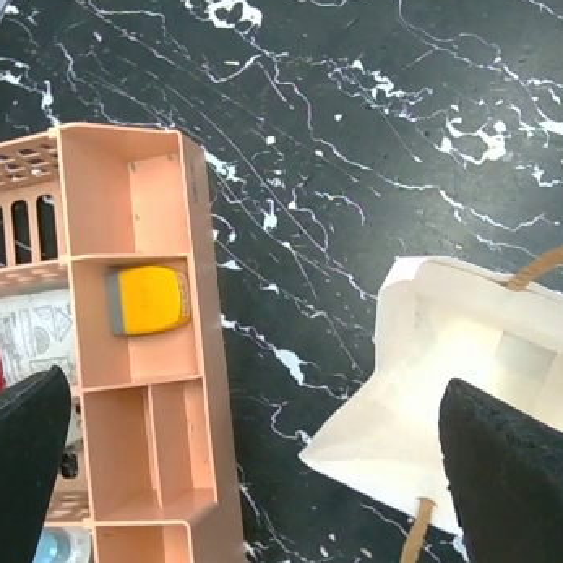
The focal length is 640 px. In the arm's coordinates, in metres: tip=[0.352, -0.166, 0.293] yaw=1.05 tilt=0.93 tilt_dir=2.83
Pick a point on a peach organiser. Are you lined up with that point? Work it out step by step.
Peach organiser: at (68, 203)
Going straight down, the gripper lands at: (370, 353)
Gap right in the picture ≈ -0.175 m
Gap up in the picture ≈ 0.091 m
Picture right, in the arm's axes = (cos(yaw), sin(yaw)) = (cos(1.05), sin(1.05)) = (0.498, 0.867)
Picture up, in the arm's axes = (-sin(yaw), cos(yaw)) = (-0.867, 0.498)
Move = gap right * picture right + gap up * picture up = -0.175 * (0.498, 0.867) + 0.091 * (-0.867, 0.498) = (-0.166, -0.106) m
Goal = tip + move = (0.352, -0.166) + (-0.166, -0.106) = (0.186, -0.272) m
Length of the move = sqrt((-0.166)^2 + (-0.106)^2) = 0.197 m
Lined up (within 0.02 m)? 0.197 >= 0.02, so no
